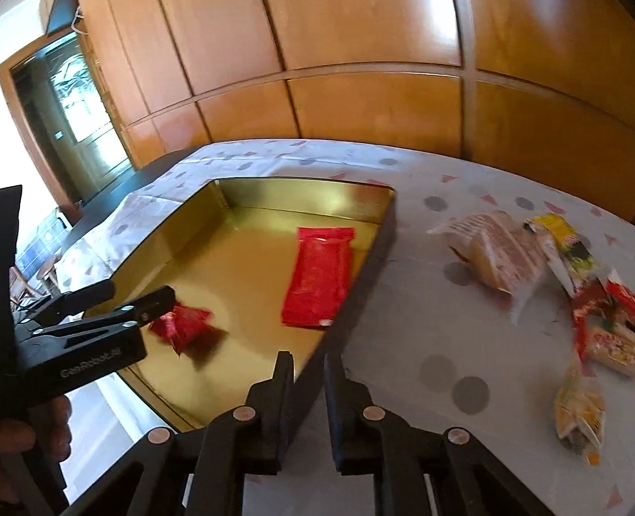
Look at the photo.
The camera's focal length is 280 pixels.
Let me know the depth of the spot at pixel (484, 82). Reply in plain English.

The distance from the camera to the spot at pixel (484, 82) is 327 millimetres.

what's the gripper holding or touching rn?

Nothing

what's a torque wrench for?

It tightens a bolt or nut to a specific torque.

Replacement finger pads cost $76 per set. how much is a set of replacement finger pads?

A set costs $76.

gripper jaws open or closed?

Open

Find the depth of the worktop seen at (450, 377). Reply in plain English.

Seen from the camera, the worktop seen at (450, 377) lies at a depth of 176 millimetres.

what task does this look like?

It looks like sorting wrapped snacks, with red ones going in the gold box.

